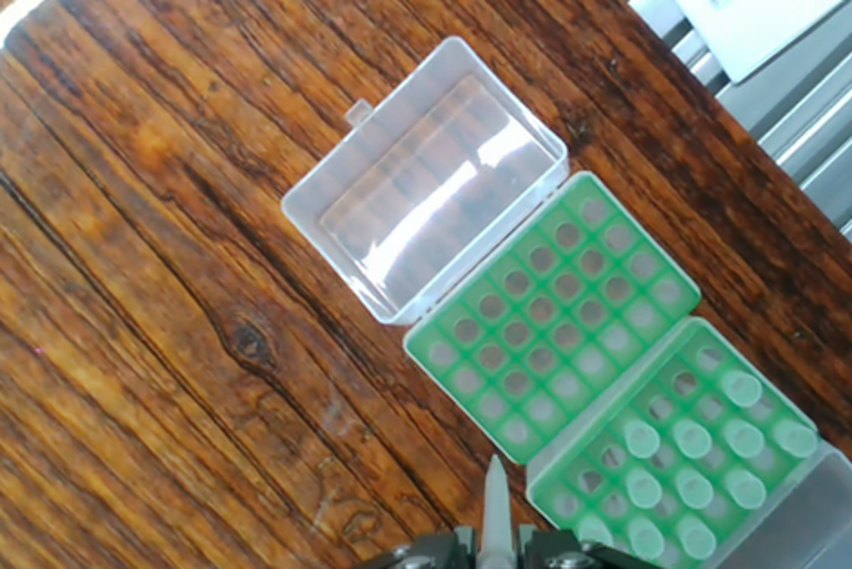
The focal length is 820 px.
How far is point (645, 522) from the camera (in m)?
0.39
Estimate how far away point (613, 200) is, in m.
0.39
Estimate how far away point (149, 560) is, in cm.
53.9
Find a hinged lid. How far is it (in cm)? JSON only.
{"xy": [445, 166], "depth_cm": 50.4}
